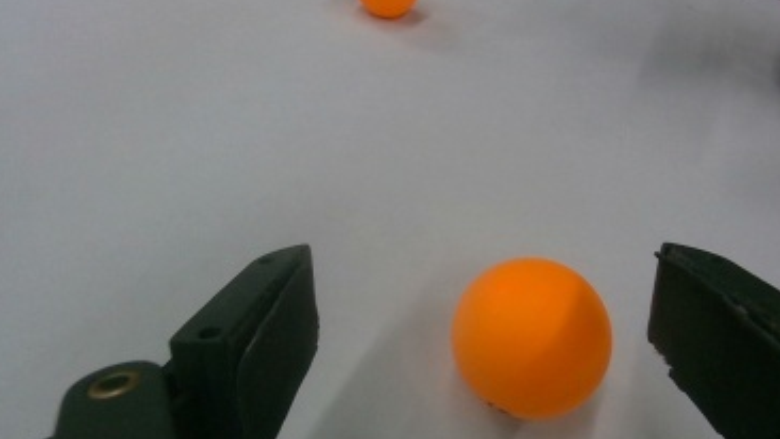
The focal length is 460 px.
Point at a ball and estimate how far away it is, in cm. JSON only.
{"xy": [533, 339], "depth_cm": 10.5}
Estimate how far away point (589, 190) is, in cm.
19.5
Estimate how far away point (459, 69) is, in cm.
24.9
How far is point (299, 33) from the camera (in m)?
0.254
